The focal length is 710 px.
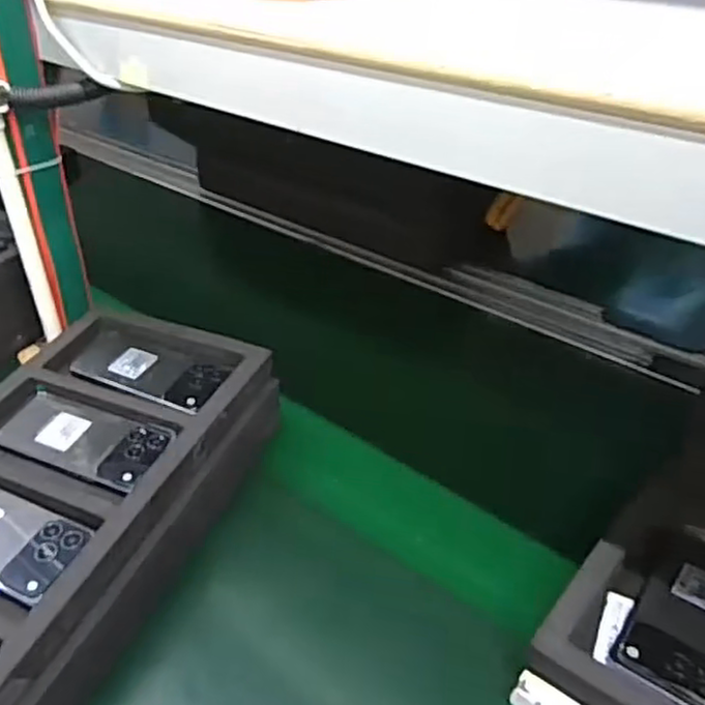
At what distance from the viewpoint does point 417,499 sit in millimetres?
630

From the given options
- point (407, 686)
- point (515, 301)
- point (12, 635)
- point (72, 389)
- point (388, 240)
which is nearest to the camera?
point (12, 635)

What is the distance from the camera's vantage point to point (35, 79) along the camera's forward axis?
608 millimetres

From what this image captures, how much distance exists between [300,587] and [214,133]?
783 millimetres

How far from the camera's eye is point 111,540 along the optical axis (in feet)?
1.620

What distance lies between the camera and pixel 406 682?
0.553m

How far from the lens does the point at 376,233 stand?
1.101m

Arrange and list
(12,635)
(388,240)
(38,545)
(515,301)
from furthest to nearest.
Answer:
(388,240) > (515,301) > (38,545) > (12,635)

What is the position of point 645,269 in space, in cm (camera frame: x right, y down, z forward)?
(46.0, -13.0, 124.0)

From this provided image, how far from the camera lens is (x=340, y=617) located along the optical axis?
1.892 ft

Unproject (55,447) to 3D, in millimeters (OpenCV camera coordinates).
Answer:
(-252, 81, 572)

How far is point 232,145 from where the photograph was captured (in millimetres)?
1125

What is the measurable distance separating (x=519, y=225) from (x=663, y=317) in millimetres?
270

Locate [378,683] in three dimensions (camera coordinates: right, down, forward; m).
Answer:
(0.018, 0.259, 0.555)

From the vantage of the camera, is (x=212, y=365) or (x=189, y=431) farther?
(x=212, y=365)

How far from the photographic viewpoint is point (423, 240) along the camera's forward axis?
3.462ft

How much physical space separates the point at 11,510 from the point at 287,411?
29.0cm

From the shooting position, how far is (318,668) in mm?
560

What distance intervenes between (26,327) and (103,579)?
40.3 centimetres

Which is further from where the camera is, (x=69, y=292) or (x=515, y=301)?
(x=515, y=301)

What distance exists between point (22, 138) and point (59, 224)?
9.2 centimetres

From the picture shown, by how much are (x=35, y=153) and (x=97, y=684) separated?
0.467 metres
